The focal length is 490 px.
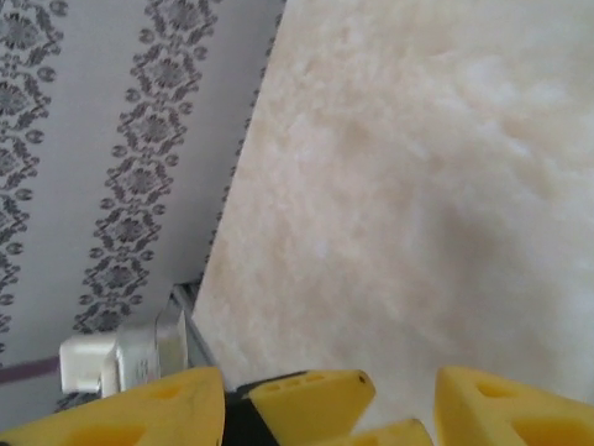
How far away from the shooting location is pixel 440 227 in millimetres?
282

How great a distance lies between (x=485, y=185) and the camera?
0.845 feet

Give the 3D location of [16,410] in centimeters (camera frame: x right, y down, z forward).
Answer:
(-31.8, 21.3, 57.5)

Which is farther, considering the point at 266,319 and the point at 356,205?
the point at 266,319

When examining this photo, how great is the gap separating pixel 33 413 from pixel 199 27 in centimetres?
47.7

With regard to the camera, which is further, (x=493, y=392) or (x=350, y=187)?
(x=350, y=187)

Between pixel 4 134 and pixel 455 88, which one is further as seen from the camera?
pixel 4 134

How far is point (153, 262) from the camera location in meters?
0.580

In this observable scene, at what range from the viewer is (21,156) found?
1.522 ft

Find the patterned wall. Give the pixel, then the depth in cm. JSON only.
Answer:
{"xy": [67, 129], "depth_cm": 47.3}

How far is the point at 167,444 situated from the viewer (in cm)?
6.8

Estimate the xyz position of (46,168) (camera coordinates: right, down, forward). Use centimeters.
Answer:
(-24.1, -5.3, 47.9)

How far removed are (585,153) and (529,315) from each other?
8.2 centimetres

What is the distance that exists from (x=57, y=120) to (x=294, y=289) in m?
0.278

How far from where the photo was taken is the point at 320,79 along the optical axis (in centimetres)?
39.4

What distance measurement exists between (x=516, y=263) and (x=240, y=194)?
304mm

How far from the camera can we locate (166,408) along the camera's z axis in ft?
0.250

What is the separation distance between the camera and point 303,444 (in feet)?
0.810
